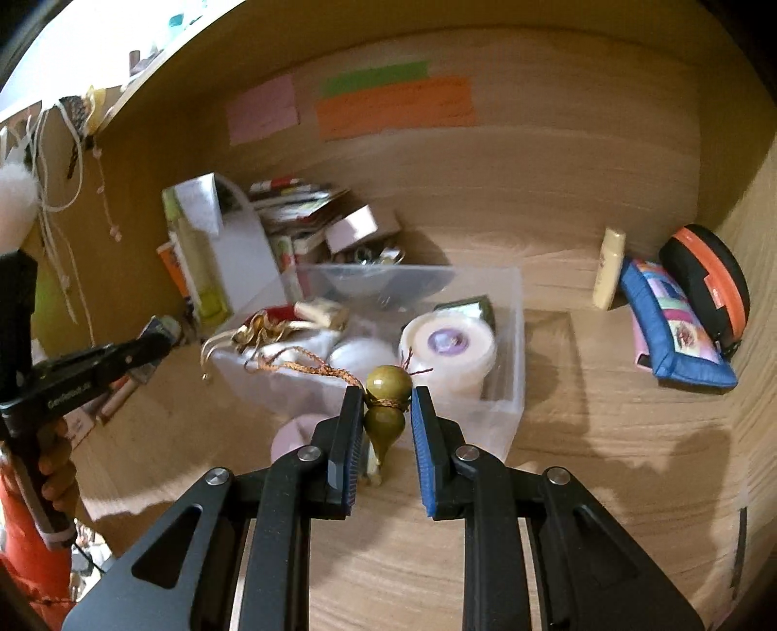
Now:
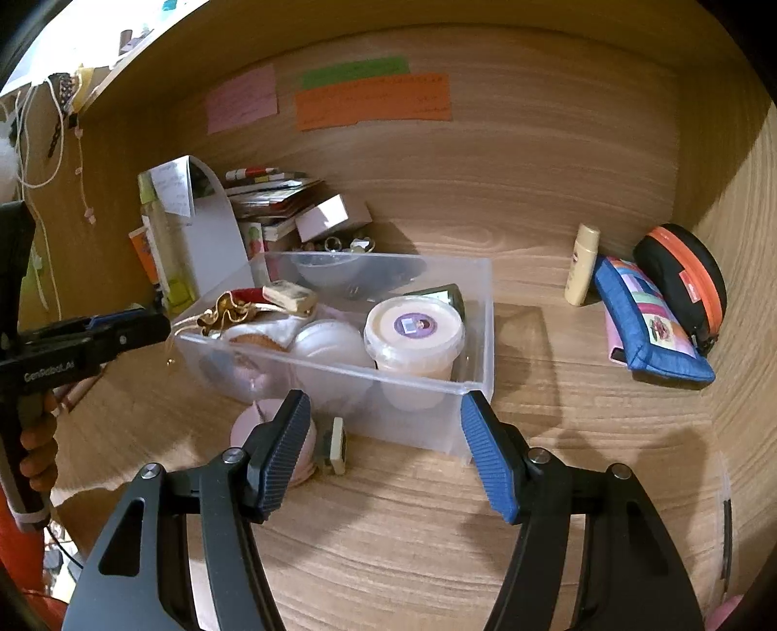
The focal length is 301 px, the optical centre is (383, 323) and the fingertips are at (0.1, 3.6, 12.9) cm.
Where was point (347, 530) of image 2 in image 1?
[382, 538]
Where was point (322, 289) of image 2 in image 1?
[354, 300]
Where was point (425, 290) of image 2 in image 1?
[457, 301]
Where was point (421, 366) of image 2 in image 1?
[455, 382]
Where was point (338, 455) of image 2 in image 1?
[374, 468]
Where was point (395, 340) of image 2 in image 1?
[429, 356]
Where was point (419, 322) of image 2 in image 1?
[452, 338]
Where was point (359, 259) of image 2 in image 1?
[389, 271]
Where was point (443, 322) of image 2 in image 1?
[475, 338]
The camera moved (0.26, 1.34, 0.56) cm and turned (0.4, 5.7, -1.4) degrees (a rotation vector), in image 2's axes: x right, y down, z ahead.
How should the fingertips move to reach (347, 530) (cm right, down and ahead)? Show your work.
In image 1: (382, 538)
Lens distortion: too large to triangulate
Depth ≈ 15.0 cm
Right of the camera ≈ -2.2 cm
Down from the camera ≈ 12.6 cm
Offset = (right, down, depth) - fingertips = (-2.2, 12.6, 15.0) - (0.1, 3.6, 12.9) = (-2.3, 9.0, 2.1) cm
Between the fingers? no
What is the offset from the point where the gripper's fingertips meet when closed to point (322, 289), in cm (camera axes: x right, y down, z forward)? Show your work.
In image 1: (354, 300)
Lens distortion: small
Without the rotation = (354, 300) rotated by (-0.4, -5.7, 1.4) degrees = (324, 301)
Parallax in y = 301 - 289 = 12 px
Pixels from centre = 301 - 323 = -22 px
Depth = (focal length · move down - pixels from centre · move ahead) / parallax = (301 · 1.34 - (-22) · 0.56) / 12 = (403.34 - (-12.32)) / 12 = 415.66 / 12 = 34.6 cm
Right of the camera ≈ -7.2 cm
Down from the camera ≈ -3.9 cm
Offset = (right, down, depth) - fingertips = (-7.2, -3.9, 34.6) - (0.1, 3.6, 12.9) = (-7.3, -7.5, 21.7) cm
Between the fingers? no
